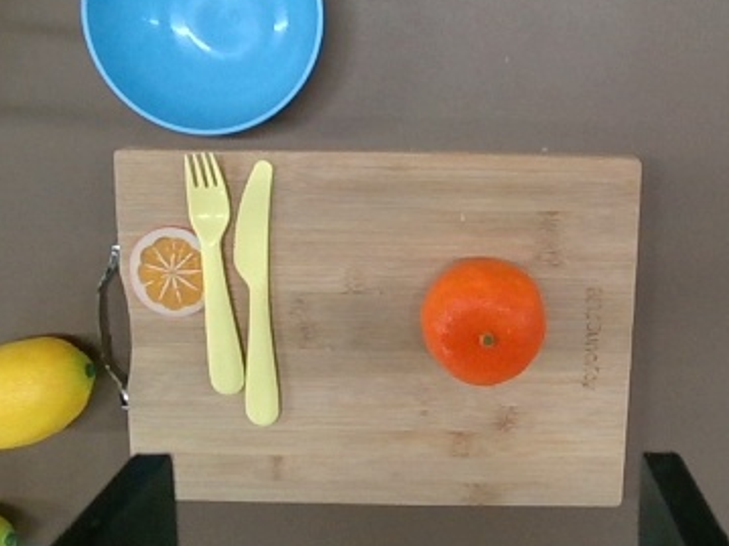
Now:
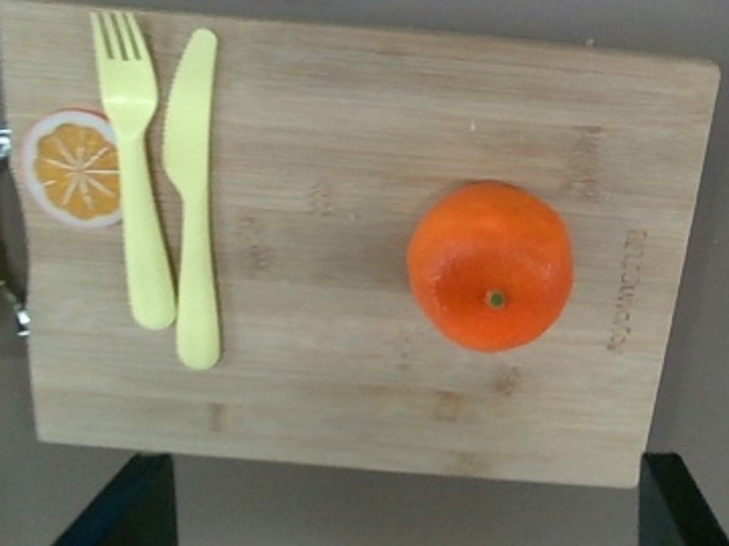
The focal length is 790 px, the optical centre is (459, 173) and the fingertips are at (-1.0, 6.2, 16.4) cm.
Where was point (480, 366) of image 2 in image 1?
[484, 408]
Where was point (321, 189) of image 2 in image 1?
[353, 274]
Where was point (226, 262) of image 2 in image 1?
[282, 336]
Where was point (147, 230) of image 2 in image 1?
[222, 315]
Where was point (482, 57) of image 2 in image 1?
[465, 166]
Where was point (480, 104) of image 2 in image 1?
[467, 200]
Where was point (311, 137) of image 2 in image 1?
[343, 234]
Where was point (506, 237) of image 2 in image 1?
[491, 293]
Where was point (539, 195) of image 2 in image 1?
[516, 265]
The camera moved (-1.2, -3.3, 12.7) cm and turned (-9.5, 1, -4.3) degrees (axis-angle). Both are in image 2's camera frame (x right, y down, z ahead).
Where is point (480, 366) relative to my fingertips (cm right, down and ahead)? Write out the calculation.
Match in image 1: (484, 408)
Lens distortion: small
Corrected for the turn = (484, 408) rotated by (9.5, -1, 4.3) degrees = (457, 272)
Disparity in y = 272 - 366 = -94 px
Pixels from centre = 272 - 173 = 99 px
Depth = (focal length × move down - pixels from centre × move ahead) / disparity = (790 × (-3.3) - 99 × 12.7) / (-94) = (-2607 - 1257.3) / (-94) = -3864.3 / (-94) = 41.1 cm
Right of the camera = (x - centre x) × depth / focal length = (480 - 459) × 41.1 / 790 = 1.1 cm
Down from the camera = (y - centre y) × depth / focal length = (366 - 173) × 41.1 / 790 = 10.0 cm
From the fingertips = (right, down, depth) - fingertips = (1.1, 10.0, 41.1) - (-1.0, 6.2, 16.4) = (2.1, 3.8, 24.7) cm
Between the fingers? no
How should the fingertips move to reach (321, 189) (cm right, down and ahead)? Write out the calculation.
Match in image 1: (353, 274)
Lens distortion: small
Corrected for the turn = (353, 274) rotated by (9.5, -1, 4.3) degrees = (337, 134)
Disparity in y = 134 - 189 = -55 px
Pixels from centre = 134 - 173 = -39 px
Depth = (focal length × move down - pixels from centre × move ahead) / disparity = (790 × (-3.3) - (-39) × 12.7) / (-55) = (-2607 - (-495.3)) / (-55) = -2111.7 / (-55) = 38.4 cm
Right of the camera = (x - centre x) × depth / focal length = (321 - 459) × 38.4 / 790 = -6.7 cm
Down from the camera = (y - centre y) × depth / focal length = (189 - 173) × 38.4 / 790 = 0.8 cm
From the fingertips = (right, down, depth) - fingertips = (-6.7, 0.8, 38.4) - (-1.0, 6.2, 16.4) = (-5.7, -5.4, 22.0) cm
Between the fingers? no
